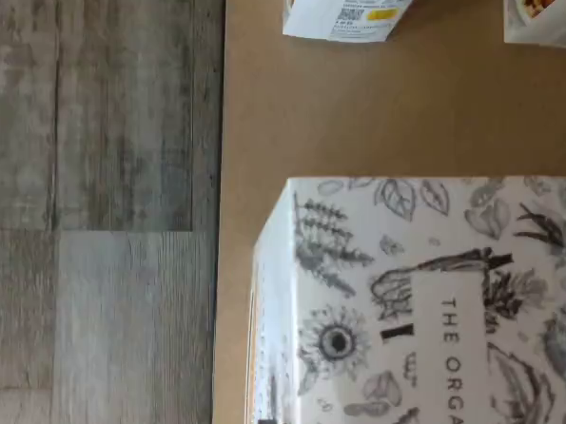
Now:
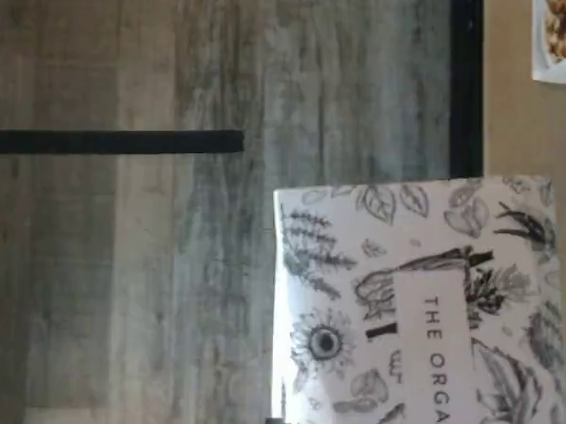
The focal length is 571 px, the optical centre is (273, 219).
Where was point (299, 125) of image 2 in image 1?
[28, 97]
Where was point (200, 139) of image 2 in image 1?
out of view
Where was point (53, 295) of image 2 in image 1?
out of view
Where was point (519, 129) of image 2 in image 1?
[265, 95]
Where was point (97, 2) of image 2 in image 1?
out of view
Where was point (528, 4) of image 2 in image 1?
out of view
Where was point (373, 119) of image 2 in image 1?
[125, 90]
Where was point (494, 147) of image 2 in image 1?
[233, 117]
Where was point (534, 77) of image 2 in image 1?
[283, 30]
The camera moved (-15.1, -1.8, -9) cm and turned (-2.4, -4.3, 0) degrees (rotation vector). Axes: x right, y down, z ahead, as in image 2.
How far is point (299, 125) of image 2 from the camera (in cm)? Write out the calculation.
In image 1: (28, 97)
Lens distortion: small
Without the rotation = (28, 97) rotated by (2.4, 4.3, 0) degrees = (75, 76)
Shift in x = 75 - 299 = -224 px
Pixels from centre = 75 - 273 = -198 px
Depth = (focal length × move right - pixels from centre × move ahead) / shift = (571 × (-15.1) - (-198) × (-9)) / (-224) = (-8622.1 - 1782) / (-224) = -10404.1 / (-224) = 46.4 cm
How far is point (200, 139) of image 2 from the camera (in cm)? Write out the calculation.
In image 1: out of view, so can't triangulate
Estimated depth ≈ 46.5 cm
